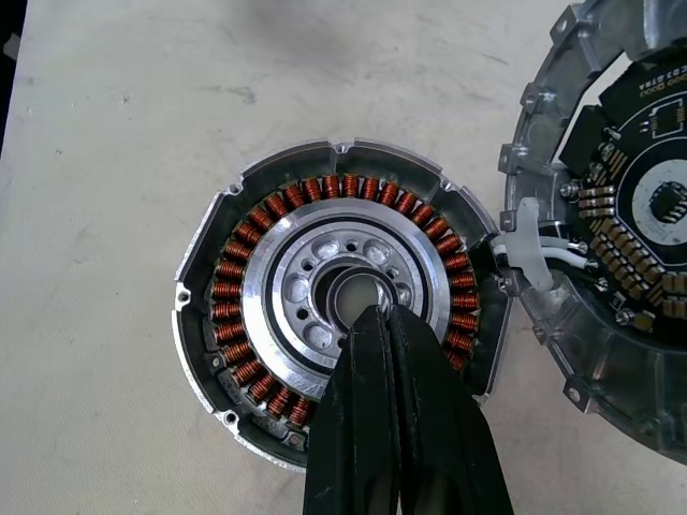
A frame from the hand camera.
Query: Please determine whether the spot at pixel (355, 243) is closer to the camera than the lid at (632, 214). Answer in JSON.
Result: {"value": false}
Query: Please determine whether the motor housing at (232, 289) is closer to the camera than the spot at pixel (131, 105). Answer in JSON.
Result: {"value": true}
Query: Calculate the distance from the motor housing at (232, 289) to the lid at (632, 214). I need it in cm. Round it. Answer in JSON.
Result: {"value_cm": 9}
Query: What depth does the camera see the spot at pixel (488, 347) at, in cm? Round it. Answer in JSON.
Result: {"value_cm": 11}
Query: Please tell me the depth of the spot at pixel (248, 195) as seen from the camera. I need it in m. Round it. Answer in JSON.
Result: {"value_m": 0.12}
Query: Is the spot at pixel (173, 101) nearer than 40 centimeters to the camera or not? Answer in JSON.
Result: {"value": true}
